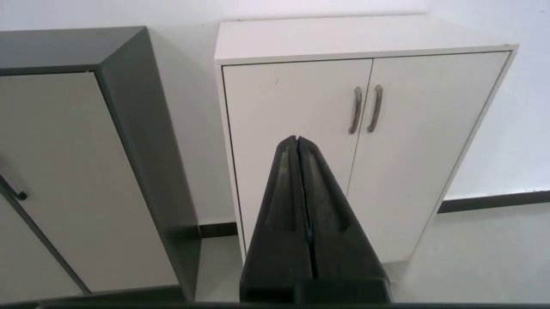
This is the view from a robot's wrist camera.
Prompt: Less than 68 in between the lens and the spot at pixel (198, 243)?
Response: Yes.

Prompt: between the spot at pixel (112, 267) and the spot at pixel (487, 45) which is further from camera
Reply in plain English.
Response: The spot at pixel (112, 267) is deeper.

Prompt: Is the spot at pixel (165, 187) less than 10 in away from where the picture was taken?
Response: No.

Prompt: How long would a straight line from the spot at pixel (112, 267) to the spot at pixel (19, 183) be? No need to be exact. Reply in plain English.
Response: It's about 11 in.

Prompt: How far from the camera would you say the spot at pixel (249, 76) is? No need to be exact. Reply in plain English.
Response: About 16 in from the camera.

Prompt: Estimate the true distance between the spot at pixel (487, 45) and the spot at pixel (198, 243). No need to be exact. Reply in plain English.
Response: That's roughly 35 in.

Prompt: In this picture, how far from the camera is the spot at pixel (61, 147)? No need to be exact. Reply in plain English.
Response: It's roughly 18 in from the lens.

